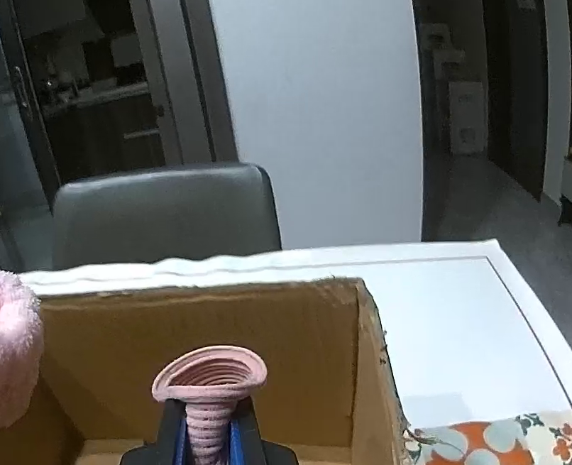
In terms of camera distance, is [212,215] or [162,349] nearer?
[162,349]

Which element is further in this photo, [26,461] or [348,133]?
[348,133]

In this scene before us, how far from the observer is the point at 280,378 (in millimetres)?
258

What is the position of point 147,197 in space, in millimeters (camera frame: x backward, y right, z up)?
(-619, -200, 54)

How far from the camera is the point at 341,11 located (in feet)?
3.819

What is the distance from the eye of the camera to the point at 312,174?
54.82 inches

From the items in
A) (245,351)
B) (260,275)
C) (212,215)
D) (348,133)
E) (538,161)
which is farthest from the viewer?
(538,161)

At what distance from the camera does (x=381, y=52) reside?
3.984ft

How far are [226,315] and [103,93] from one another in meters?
3.479

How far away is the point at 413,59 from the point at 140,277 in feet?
3.481

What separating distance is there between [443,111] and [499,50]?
0.709 meters

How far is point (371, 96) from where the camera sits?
1.275m

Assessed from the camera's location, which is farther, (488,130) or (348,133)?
(488,130)

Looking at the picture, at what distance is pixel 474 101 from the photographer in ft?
10.186

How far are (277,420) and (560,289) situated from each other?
6.084 ft

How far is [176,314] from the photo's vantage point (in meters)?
0.239

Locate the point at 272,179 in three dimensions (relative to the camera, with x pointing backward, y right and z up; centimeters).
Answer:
(-140.3, -3.9, 17.1)

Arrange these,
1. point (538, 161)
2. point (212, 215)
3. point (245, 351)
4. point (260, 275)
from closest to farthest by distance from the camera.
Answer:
point (245, 351), point (260, 275), point (212, 215), point (538, 161)

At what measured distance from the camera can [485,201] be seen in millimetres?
2534

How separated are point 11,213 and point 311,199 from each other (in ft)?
4.125

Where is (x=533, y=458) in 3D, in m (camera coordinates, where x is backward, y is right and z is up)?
(-0.265, 0.199, -0.159)

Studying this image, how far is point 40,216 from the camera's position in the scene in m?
1.614

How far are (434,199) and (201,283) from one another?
231.7 cm
